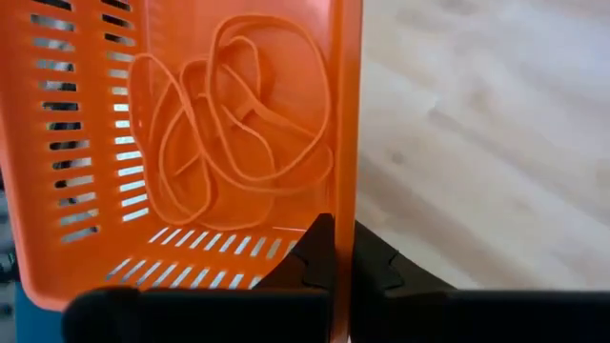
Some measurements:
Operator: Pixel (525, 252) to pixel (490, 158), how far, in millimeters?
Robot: 91 mm
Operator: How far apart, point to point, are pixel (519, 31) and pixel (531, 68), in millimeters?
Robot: 35 mm
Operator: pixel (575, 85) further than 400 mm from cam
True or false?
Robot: false
